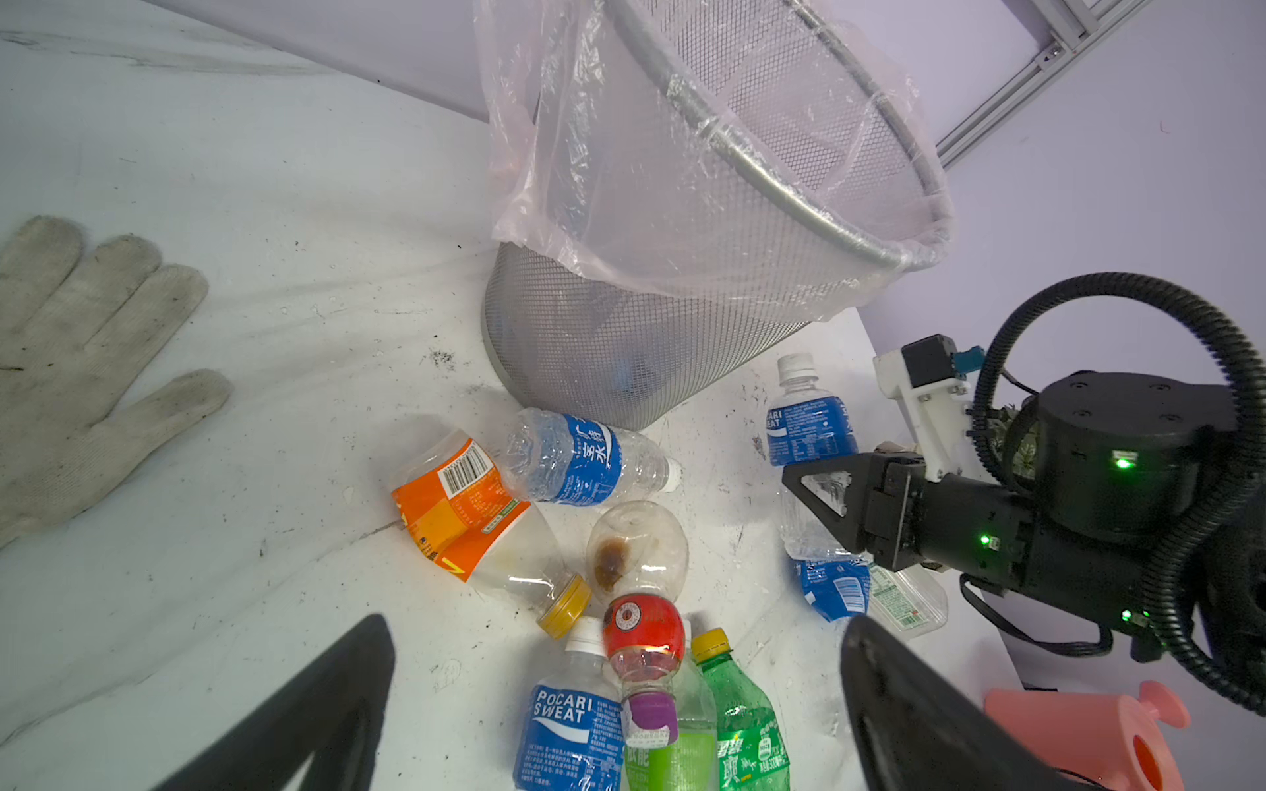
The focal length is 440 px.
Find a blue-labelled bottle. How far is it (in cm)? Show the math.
Location: (808, 427)
Edges: (766, 414), (841, 401)
Apparent size = sqrt((841 - 766)^2 + (414 - 401)^2) = 76 px
Actual size: about 5.9 cm
Depth = focal length * actual size / apparent size = 440 * 5.9 / 76 = 34.2 cm
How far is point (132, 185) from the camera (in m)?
0.32
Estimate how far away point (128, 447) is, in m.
0.25
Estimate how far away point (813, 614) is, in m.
0.45
